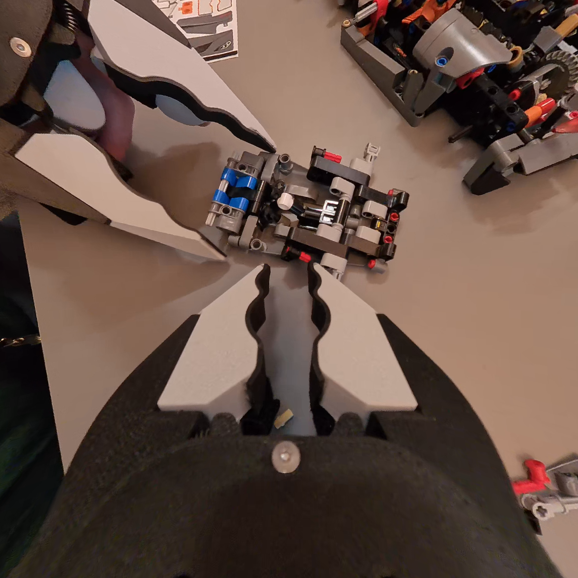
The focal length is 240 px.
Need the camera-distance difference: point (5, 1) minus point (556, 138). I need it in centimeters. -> roughly -3.6 centimetres
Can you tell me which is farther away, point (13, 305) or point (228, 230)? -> point (13, 305)
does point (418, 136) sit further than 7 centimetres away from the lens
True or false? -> true
